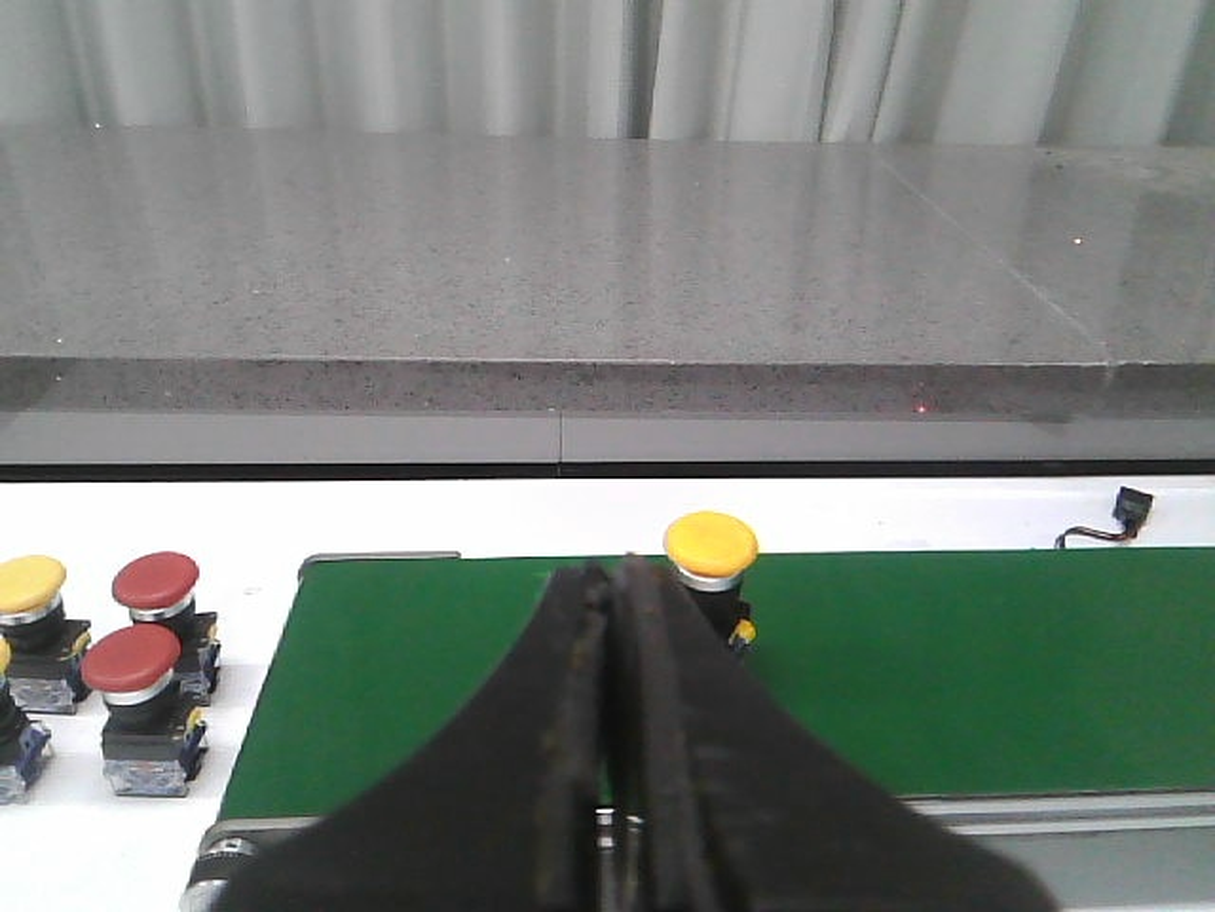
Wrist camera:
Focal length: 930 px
Prompt: A hand sweeping in sideways from the left side of the frame would come level with which one first, the yellow button located at [710, 542] or the green conveyor belt located at [972, 673]?
1: the green conveyor belt
2: the yellow button
Response: 2

Prompt: Sweeping a vertical line from the image's left edge toward its right, would it reach the red button located at [162, 578] before the yellow button located at [710, 542]?
1: no
2: yes
Response: 2

Prompt: Trimming a strip off just one side edge, which side, right or left, would you crop to cut out the green conveyor belt located at [972, 673] but keep the red button located at [162, 578]?
1: left
2: right
Response: 2

